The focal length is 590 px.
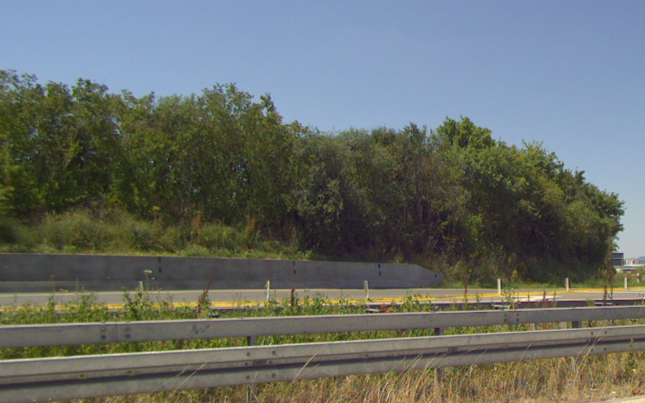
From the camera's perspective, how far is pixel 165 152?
2438 cm

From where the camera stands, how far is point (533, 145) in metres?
44.0

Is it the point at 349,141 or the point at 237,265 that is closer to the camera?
the point at 237,265

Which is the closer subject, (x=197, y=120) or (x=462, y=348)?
(x=462, y=348)

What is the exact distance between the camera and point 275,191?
2556cm

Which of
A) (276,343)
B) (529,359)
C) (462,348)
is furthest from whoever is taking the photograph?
(529,359)

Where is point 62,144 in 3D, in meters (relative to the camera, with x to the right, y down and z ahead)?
(-9.37, -1.93, 24.16)

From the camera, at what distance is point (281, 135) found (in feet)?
92.1

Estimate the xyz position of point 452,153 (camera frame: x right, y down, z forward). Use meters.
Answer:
(7.29, -2.61, 32.84)

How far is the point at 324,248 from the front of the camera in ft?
85.2

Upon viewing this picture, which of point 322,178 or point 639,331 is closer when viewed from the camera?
point 639,331

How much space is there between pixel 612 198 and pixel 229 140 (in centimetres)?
5363

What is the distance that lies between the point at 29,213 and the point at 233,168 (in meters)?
7.64

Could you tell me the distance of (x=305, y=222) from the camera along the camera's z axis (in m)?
25.6

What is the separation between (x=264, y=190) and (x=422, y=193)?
9657 mm

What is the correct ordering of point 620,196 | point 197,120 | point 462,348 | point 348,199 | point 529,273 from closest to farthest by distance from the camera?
point 462,348 → point 197,120 → point 348,199 → point 529,273 → point 620,196

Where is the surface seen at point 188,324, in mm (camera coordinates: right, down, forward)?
(-1112, 1010, 5225)

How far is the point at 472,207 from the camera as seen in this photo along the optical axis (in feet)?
115

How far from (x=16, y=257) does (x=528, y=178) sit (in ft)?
99.4

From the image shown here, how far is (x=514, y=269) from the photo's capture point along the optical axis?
1360 inches

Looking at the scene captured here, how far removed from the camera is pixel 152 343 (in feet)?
19.0

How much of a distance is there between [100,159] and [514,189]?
21.5 m

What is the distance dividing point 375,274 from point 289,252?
441 centimetres
